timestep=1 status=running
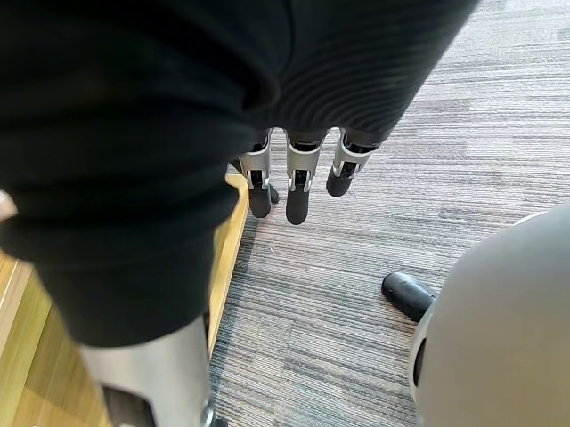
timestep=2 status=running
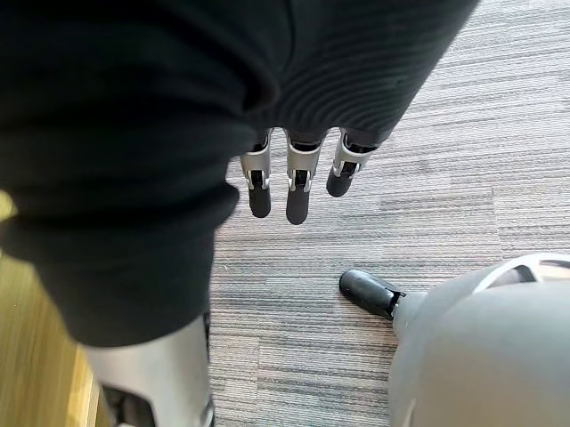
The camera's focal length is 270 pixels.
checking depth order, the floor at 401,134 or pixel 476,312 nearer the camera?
Pixel 476,312
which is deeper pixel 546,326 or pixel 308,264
Pixel 308,264
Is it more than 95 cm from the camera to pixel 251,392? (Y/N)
N
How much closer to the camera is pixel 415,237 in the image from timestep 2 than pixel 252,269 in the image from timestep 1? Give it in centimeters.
12 cm
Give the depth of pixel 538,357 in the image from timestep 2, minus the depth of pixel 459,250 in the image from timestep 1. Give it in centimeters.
-39 cm
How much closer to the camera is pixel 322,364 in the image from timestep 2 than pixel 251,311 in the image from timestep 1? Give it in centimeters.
10 cm
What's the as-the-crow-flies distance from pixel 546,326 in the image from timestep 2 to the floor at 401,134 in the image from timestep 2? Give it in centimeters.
Around 53 cm
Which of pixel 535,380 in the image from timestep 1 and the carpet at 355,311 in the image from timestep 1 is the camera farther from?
The carpet at 355,311 in the image from timestep 1
